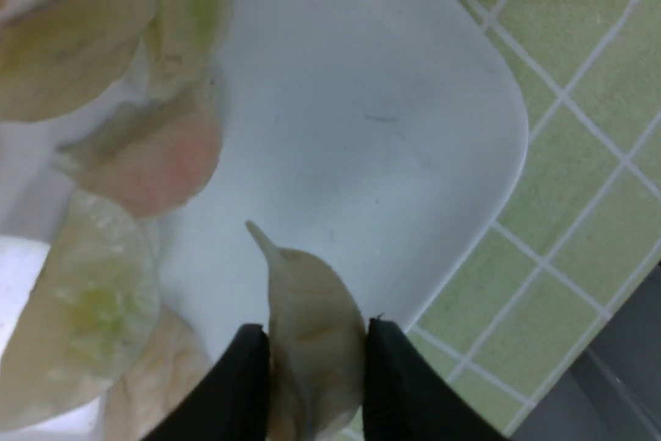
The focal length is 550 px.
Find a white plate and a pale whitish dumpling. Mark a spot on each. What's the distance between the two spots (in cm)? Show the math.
White plate: pixel (374, 112), depth: about 16.4 cm
Pale whitish dumpling: pixel (89, 316), depth: about 13.8 cm
Offset in the image plane: about 9.3 cm
Depth offset = 16.4 - 13.8 = 2.6 cm
Total distance = sqrt(offset in the image plane^2 + depth offset^2) = sqrt(9.3^2 + 2.6^2) = 9.7 cm
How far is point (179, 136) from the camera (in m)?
0.141
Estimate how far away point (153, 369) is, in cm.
15.9
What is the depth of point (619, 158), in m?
0.203
